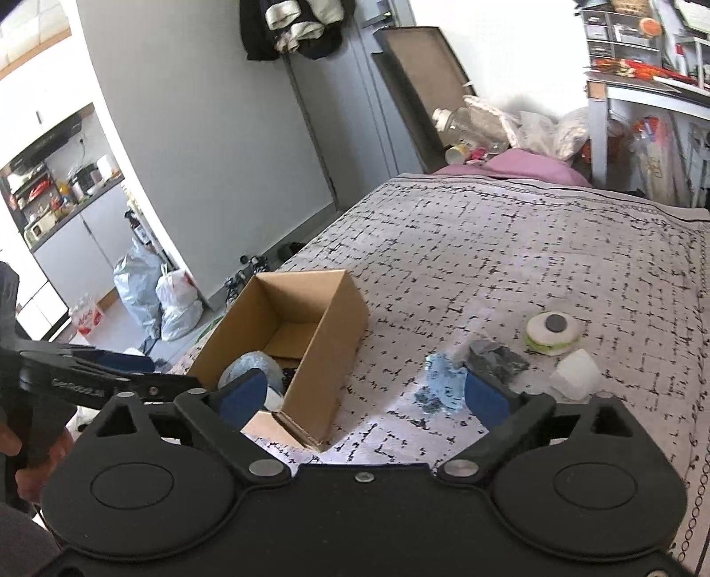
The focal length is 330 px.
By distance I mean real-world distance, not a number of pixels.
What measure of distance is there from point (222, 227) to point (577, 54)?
5.285 ft

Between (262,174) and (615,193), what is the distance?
4.936ft

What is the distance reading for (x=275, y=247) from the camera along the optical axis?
1.68 m

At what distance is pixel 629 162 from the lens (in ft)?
2.38

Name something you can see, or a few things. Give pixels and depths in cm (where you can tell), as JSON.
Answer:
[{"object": "blue plush", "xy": [446, 381], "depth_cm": 30.5}, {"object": "box", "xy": [310, 337]}]

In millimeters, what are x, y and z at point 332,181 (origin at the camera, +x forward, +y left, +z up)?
(1841, 188, 644)

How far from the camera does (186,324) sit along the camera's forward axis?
1.41 meters

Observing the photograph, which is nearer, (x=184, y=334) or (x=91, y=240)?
(x=184, y=334)

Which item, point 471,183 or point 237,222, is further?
point 237,222

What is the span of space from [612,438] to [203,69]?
167.1cm

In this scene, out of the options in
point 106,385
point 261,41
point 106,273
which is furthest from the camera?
point 106,273

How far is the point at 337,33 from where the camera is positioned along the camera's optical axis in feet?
3.61

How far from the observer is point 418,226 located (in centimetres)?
61.5

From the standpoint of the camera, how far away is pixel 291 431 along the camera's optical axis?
0.29m

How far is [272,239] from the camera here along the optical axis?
5.535 feet

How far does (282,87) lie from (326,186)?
64.2cm

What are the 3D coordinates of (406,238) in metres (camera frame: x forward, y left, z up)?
(0.600, -0.077, 0.100)

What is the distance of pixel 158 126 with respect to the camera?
106.6 cm
